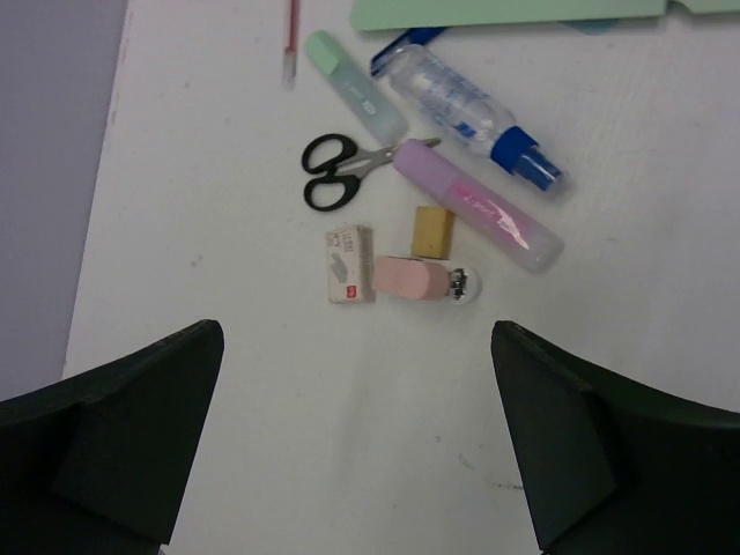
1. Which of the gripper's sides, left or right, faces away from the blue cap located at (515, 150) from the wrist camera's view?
Left.
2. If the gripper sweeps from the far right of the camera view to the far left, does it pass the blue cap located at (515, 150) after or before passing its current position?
Before.
